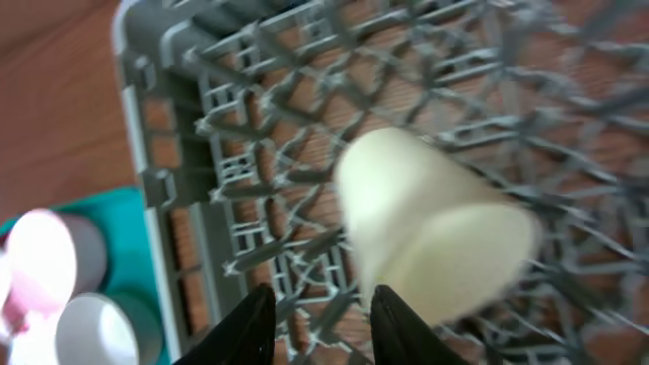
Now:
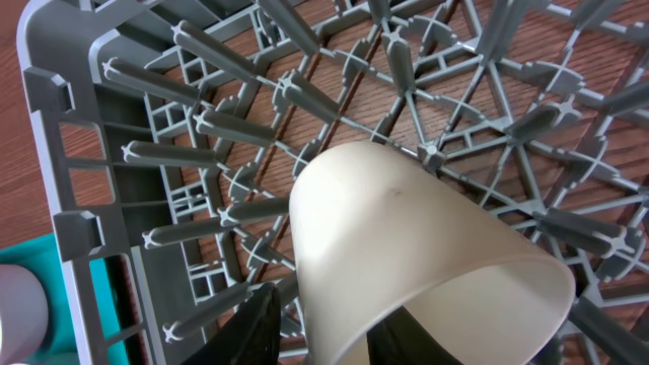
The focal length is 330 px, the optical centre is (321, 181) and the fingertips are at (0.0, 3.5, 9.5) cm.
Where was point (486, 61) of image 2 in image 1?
[500, 67]
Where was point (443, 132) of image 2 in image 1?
[457, 124]
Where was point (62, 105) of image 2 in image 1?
[144, 84]
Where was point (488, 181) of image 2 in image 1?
[491, 168]
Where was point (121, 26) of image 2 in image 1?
[191, 19]
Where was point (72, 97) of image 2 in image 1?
[152, 77]
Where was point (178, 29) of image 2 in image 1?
[255, 26]
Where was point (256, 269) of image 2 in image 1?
[292, 229]
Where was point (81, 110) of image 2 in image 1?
[158, 88]
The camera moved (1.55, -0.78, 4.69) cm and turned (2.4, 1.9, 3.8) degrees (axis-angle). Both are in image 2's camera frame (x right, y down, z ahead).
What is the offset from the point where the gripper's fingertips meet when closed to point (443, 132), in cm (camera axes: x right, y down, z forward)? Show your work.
Match in image 1: (457, 124)
Lens distortion: small
With the camera's turn undone = (457, 124) rotated by (-2.4, -1.9, -3.8) degrees = (440, 130)
Shift in x = 440 - 443 = -3 px, too small to triangulate
Estimated depth ≈ 20.9 cm
Right of the camera = (x - centre x) * depth / focal length = (443 - 321) * 20.9 / 330 = 7.7 cm
Down from the camera = (y - centre y) * depth / focal length = (132 - 181) * 20.9 / 330 = -3.1 cm
From the fingertips = (right, down, depth) - fingertips = (7.7, -3.1, 20.9) - (0.0, 3.5, 9.5) = (7.7, -6.6, 11.4) cm
If I closed now, would that point be between the fingertips? no
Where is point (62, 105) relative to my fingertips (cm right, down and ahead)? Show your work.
Match in image 1: (144, 84)
Lens distortion: small
With the camera's turn undone = (144, 84) rotated by (-2.4, -1.9, -3.8) degrees = (126, 110)
Shift in x = 126 - 62 = 64 px
Pixels from centre = 126 - 321 = -195 px
Depth = (focal length * move right - pixels from centre * move ahead) / shift = (330 * 1.55 - (-195) * 4.69) / 64 = (511.5 - (-914.55)) / 64 = 1426.05 / 64 = 22.3 cm
Right of the camera ≈ -17.8 cm
Down from the camera ≈ -5.1 cm
From the fingertips = (right, down, depth) - fingertips = (-17.8, -5.1, 22.3) - (0.0, 3.5, 9.5) = (-17.8, -8.6, 12.8) cm
If I closed now, would that point be between the fingertips? no
